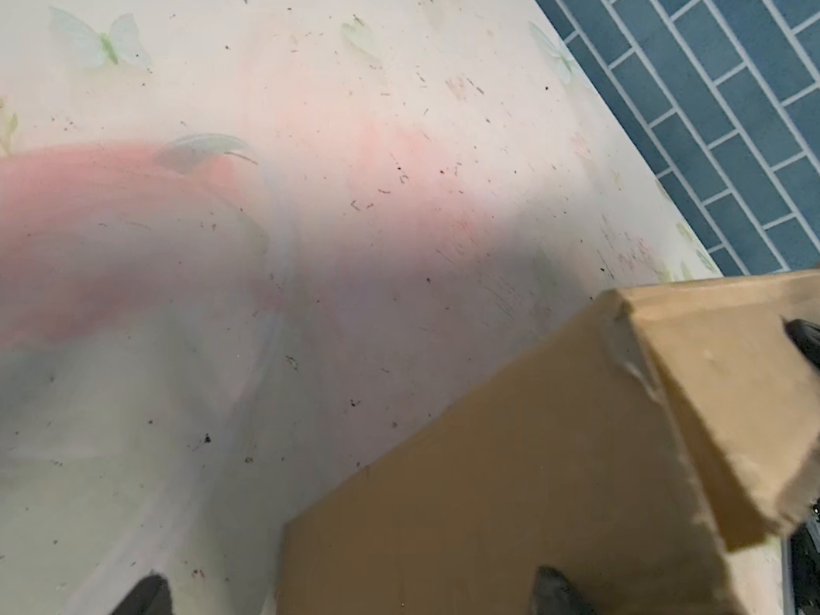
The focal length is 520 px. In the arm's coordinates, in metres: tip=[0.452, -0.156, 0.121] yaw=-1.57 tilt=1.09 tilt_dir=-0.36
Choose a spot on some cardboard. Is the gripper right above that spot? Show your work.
Cardboard: at (642, 448)
Going straight down, the gripper lands at: (148, 604)
Error right in the picture ≈ 0.042 m
Error up in the picture ≈ 0.022 m
Picture right, in the arm's axes = (cos(yaw), sin(yaw)) = (cos(-1.57), sin(-1.57)) = (0.001, -1.000)
Picture up, in the arm's axes = (-sin(yaw), cos(yaw)) = (1.000, 0.001)
Move = error right × picture right + error up × picture up = 0.042 × (0.001, -1.000) + 0.022 × (1.000, 0.001) = (0.022, -0.042) m
Target = tip + move = (0.452, -0.156) + (0.022, -0.042) = (0.474, -0.198) m
Length of the move = √(0.022² + (-0.042)²) = 0.047 m
Lined up (within 0.02 m)? 0.047 ≥ 0.02, so no
